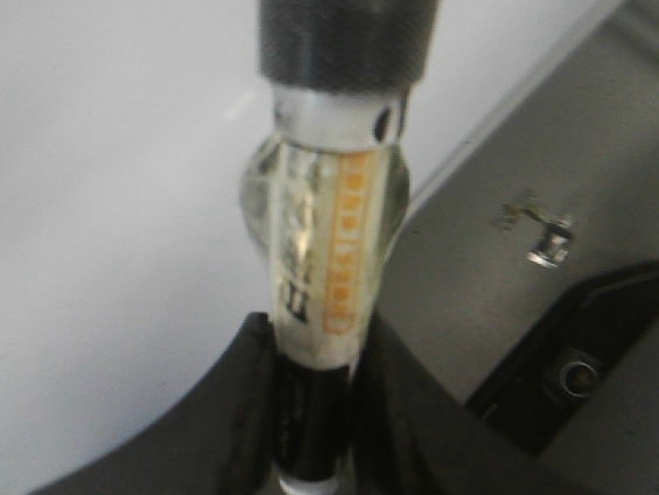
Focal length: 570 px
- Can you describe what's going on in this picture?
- A blurry close-up shows a slim, marker-like tube with a dark top and a pale label with an orange strip, held upright by dark gripper fingers. Behind it is a smooth, pale surface that gives way to a darker grey area on the right. A small shiny item and part of a black object can also be seen on that side.
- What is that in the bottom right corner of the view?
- It's part of a black object with a small round, silver-rimmed detail on it, though I can't tell exactly what it is.
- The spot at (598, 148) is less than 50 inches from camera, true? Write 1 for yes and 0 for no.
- 1
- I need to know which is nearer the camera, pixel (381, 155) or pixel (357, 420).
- The nearer one is pixel (381, 155).
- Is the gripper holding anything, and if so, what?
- A marker-like tube
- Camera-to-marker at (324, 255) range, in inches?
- 3.5 inches, roughly.
